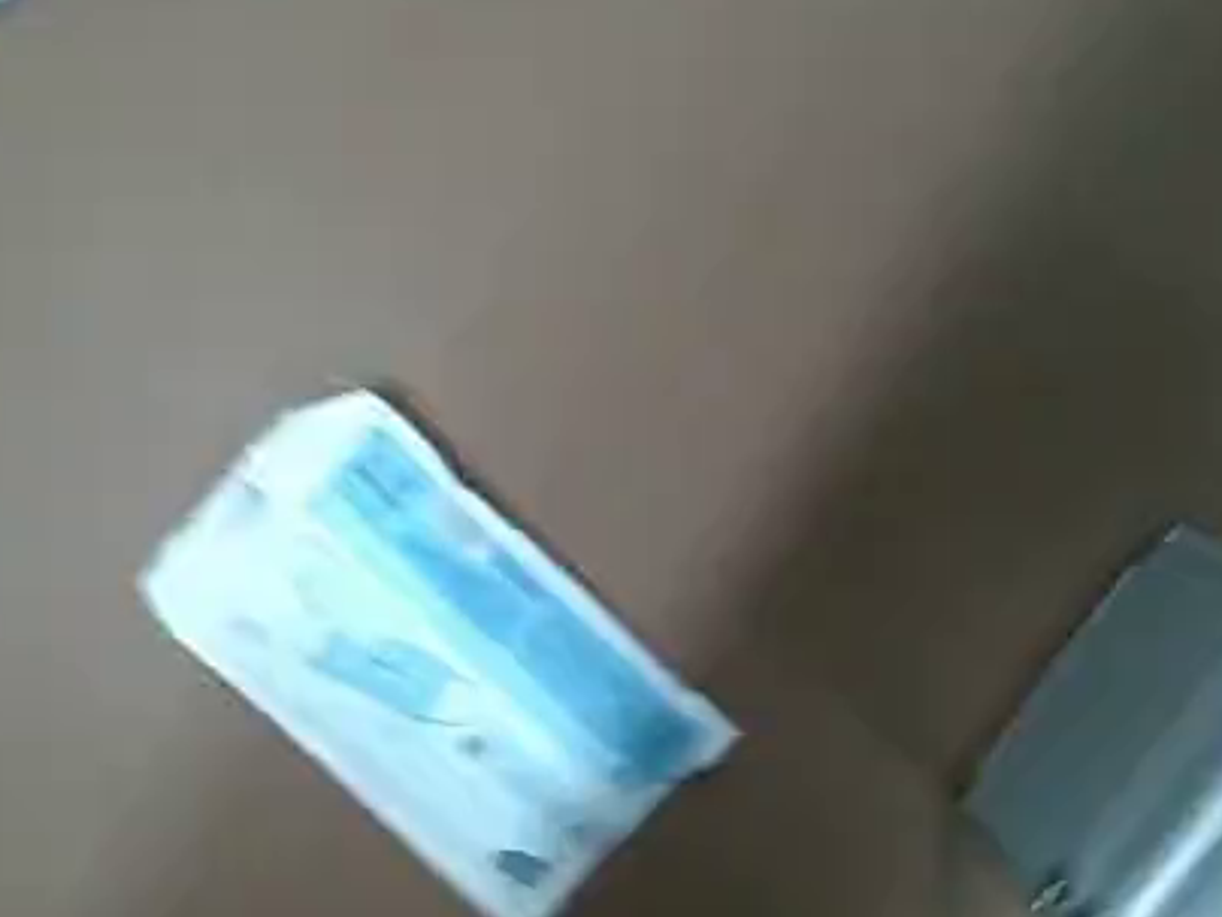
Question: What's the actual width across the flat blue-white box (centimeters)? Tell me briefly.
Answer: The width of the flat blue-white box is 13.9 cm.

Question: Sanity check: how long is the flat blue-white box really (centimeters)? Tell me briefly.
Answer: The true length of the flat blue-white box, not its pixel size, is 24.3 cm.

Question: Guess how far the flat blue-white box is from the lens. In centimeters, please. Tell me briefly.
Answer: From the viewpoint of this photo, the flat blue-white box is 51.6 cm away.

